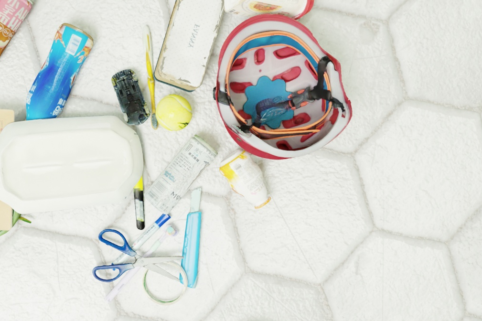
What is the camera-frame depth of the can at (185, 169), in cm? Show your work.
Edges: (206, 142), (153, 206)
Actual size parallel to the image plane: about 15.0 cm
Size in the image = sqrt((206 - 153)^2 + (206 - 142)^2) = 83 px
Focal length: about 440 px
Depth = focal length * actual size / size in the image = 440 * 15.0 / 83 = 79.5 cm
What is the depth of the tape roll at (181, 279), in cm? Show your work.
Edges: (142, 283), (187, 283)
Actual size parallel to the image plane: about 8.3 cm
Size in the image = 187 - 142 = 45 px
Depth = focal length * actual size / size in the image = 440 * 8.3 / 45 = 81.2 cm
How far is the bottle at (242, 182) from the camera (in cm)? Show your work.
Edges: (230, 156), (266, 204)
Actual size parallel to the image plane: about 10.9 cm
Size in the image = sqrt((266 - 230)^2 + (204 - 156)^2) = 60 px
Depth = focal length * actual size / size in the image = 440 * 10.9 / 60 = 79.9 cm
